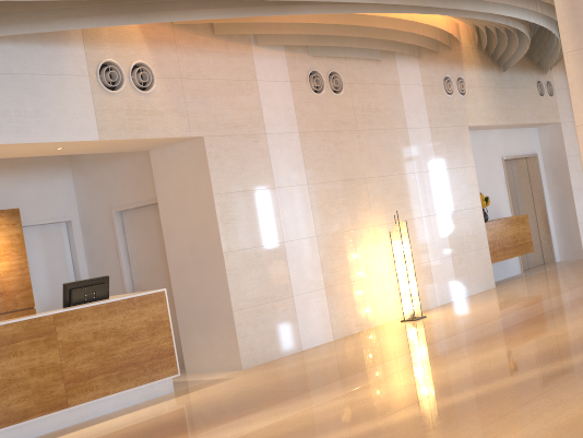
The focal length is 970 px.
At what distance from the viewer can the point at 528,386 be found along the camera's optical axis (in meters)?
6.93

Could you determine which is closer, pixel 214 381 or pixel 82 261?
pixel 214 381

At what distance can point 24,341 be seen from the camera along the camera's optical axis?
8.87 metres

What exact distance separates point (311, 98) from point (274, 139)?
3.16 feet

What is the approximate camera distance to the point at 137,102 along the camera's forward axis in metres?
10.2

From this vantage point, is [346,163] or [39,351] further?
[346,163]

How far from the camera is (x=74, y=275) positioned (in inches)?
497

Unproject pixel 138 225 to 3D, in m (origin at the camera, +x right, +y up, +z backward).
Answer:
(-1.85, -0.08, -12.12)

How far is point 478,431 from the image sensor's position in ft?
19.2

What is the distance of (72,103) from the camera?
9590 millimetres

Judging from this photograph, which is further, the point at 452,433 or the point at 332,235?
the point at 332,235

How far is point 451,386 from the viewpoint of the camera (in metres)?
7.52

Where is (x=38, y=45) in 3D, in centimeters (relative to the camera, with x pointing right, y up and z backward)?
(-235, 163, -940)

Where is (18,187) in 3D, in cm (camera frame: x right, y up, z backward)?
(-324, 38, -1208)

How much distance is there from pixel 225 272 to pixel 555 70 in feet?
31.9

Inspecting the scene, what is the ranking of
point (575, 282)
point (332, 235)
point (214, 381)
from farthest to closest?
point (575, 282)
point (332, 235)
point (214, 381)

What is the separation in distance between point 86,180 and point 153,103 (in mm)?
2529

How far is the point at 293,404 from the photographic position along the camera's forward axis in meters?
8.05

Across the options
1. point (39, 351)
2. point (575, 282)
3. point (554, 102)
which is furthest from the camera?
point (554, 102)

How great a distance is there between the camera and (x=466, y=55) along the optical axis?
15441 mm

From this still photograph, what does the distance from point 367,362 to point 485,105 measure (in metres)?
7.29

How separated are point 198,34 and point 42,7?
2.55 m

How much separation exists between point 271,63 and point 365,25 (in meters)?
1.38
